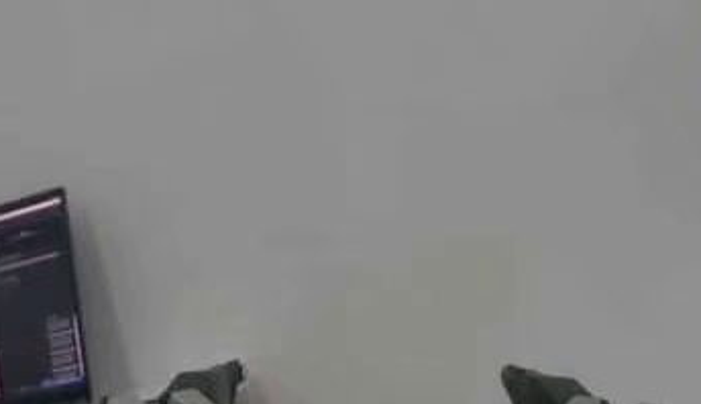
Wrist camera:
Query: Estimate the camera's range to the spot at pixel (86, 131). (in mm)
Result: 835
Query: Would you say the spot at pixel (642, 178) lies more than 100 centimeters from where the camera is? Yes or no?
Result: No.
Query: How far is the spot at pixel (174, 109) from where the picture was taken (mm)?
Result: 802
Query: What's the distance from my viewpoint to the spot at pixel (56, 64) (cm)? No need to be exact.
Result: 85
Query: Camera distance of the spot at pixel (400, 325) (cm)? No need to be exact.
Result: 73
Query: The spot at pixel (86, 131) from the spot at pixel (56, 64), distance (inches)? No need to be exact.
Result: 4
